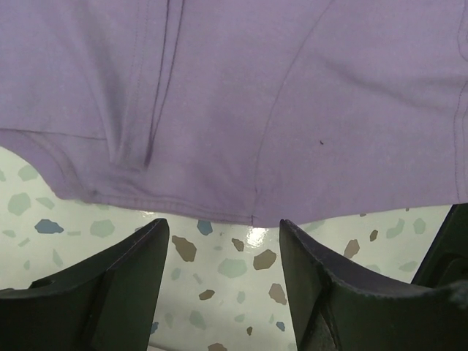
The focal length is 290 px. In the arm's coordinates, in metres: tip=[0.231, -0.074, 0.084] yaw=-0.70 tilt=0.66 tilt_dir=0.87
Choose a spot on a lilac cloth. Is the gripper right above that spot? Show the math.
Lilac cloth: at (257, 112)
Spot straight below the gripper: (226, 191)
Gap right in the picture: about 0.024 m
Gap up in the picture: about 0.060 m
Picture right, in the arm's axes = (cos(yaw), sin(yaw)) = (cos(-0.70), sin(-0.70)) = (0.765, -0.644)
Picture up, in the arm's axes = (-sin(yaw), cos(yaw)) = (0.644, 0.765)
Move = gap right * picture right + gap up * picture up = 0.024 * (0.765, -0.644) + 0.060 * (0.644, 0.765) = (0.057, 0.030) m
Target = tip + move = (0.231, -0.074) + (0.057, 0.030) = (0.288, -0.044) m
Distance to move = sqrt(0.057^2 + 0.030^2) = 0.064 m
Lined up (within 0.02 m)? 0.064 >= 0.02, so no
